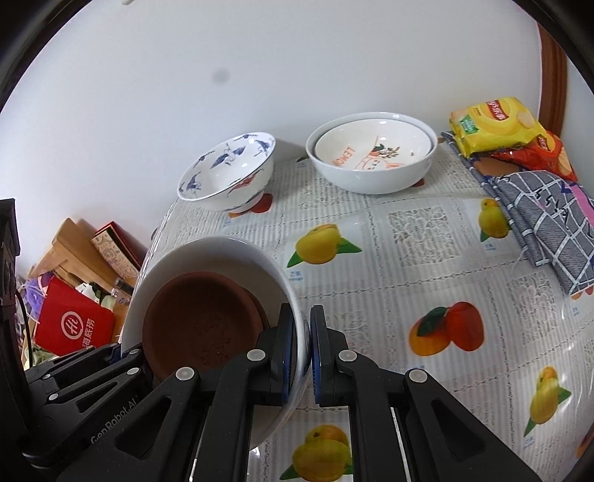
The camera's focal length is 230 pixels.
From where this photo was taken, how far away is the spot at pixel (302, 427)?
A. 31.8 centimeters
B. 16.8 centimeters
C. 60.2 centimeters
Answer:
B
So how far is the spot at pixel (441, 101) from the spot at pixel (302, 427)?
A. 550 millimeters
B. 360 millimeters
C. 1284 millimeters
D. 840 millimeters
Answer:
A
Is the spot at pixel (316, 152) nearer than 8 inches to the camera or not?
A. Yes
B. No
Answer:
B
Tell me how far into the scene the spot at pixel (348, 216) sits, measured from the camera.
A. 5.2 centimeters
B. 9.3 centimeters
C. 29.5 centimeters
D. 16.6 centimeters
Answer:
C
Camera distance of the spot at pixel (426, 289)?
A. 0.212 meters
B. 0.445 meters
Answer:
A
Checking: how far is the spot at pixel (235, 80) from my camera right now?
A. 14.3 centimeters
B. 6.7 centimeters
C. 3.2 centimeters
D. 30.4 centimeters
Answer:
D
